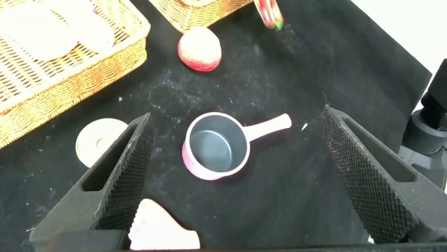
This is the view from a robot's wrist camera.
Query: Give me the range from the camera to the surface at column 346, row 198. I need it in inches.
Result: 15.3 in
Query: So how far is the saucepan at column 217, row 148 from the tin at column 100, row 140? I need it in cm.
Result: 16.3 cm
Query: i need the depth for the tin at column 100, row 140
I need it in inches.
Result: 10.7 in
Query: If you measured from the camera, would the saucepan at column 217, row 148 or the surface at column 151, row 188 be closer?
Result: the surface at column 151, row 188
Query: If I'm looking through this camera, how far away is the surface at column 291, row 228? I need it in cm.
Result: 33.7 cm
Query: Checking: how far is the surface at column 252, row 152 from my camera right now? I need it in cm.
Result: 36.8 cm
